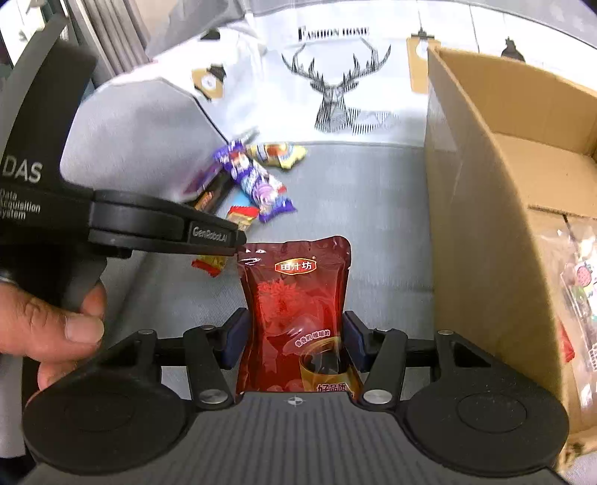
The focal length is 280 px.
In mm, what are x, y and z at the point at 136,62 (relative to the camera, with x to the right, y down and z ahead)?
(-505, -591, 609)

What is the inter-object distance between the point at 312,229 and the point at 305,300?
132 mm

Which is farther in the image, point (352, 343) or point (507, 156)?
point (507, 156)

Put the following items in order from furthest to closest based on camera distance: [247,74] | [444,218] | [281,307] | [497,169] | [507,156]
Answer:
[247,74]
[507,156]
[444,218]
[281,307]
[497,169]

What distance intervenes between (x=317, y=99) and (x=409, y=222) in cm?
27.7

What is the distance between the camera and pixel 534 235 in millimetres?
65

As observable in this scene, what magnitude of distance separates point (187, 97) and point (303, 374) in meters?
0.337

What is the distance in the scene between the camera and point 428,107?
0.818ft

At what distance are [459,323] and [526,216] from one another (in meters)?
0.077

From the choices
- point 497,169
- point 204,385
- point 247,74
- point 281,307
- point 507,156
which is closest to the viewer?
point 204,385

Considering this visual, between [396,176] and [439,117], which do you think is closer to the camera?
[439,117]

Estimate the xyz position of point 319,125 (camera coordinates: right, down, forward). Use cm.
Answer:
(3.2, -18.2, 37.5)

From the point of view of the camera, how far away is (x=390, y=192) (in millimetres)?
273

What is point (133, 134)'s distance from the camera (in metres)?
0.237

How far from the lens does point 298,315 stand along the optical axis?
0.134m

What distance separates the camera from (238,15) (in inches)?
14.98

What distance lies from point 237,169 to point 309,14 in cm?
35.2

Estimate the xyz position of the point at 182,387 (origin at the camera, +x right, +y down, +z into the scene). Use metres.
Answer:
(-0.091, 0.107, 0.186)

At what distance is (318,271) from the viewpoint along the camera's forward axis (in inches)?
5.89

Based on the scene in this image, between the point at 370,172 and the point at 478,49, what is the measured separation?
327 mm

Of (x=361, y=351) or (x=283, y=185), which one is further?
(x=283, y=185)

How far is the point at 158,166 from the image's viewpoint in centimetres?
27.2

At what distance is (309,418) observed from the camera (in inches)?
1.99
